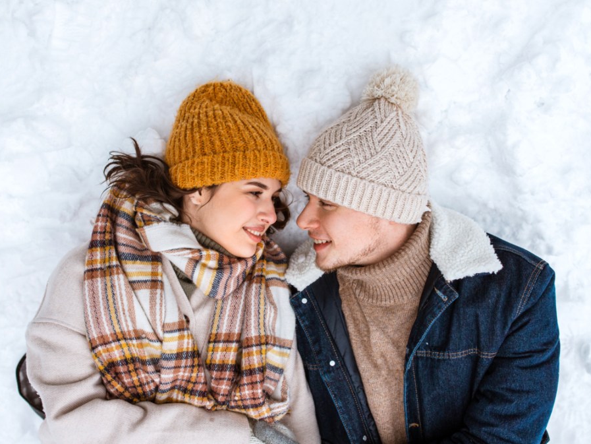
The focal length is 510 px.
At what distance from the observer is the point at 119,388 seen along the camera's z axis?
2212 mm

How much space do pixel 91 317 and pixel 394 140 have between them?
4.90ft

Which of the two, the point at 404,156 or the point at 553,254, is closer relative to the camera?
the point at 404,156

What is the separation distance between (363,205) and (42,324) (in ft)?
4.74

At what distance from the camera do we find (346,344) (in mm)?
2501

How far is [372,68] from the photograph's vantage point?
7.98 ft

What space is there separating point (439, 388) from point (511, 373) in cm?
34

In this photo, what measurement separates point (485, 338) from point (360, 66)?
137 centimetres

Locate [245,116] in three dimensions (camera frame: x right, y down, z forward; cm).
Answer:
(-23, -48, 227)

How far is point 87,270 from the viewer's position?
2.21m

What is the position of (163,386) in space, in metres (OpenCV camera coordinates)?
(-0.59, 0.74, 2.25)

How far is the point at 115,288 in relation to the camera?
220cm

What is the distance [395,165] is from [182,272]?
1.13 m

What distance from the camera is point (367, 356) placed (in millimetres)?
2490

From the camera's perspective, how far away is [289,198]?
274 centimetres

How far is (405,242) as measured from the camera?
93.1 inches

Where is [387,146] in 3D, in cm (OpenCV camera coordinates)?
(38, -31, 210)

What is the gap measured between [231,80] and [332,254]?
1.01m

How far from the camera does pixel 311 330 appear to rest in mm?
2509
